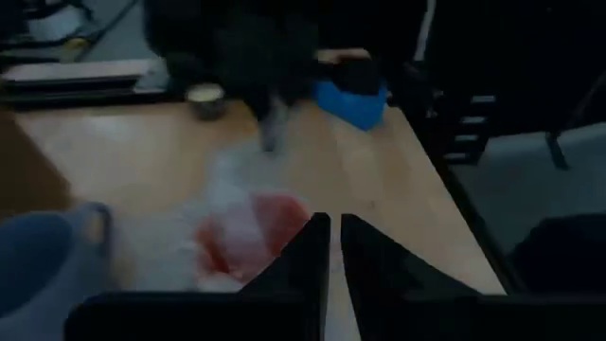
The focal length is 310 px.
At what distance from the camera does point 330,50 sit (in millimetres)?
688

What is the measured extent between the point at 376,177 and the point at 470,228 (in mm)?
121

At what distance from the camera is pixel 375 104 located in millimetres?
449

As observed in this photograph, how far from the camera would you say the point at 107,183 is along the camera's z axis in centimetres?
39.1

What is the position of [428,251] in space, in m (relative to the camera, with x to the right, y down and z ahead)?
(0.126, 0.080, 0.313)

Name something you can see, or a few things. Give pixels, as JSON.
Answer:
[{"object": "red mug", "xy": [278, 221]}]

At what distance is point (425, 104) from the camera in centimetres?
57.5

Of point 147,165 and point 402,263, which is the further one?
point 147,165

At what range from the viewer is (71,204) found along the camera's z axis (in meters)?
0.354

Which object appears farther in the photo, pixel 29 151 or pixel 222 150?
pixel 222 150

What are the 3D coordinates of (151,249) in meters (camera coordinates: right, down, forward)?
(-0.163, 0.080, 0.322)

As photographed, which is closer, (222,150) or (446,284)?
(446,284)

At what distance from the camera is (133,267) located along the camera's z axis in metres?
0.306

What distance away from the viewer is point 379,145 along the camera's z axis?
44.0 centimetres

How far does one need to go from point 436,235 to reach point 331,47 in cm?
53.5

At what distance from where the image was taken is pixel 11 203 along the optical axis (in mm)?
272

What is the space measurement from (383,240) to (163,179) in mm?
376

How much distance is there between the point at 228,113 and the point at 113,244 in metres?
0.264
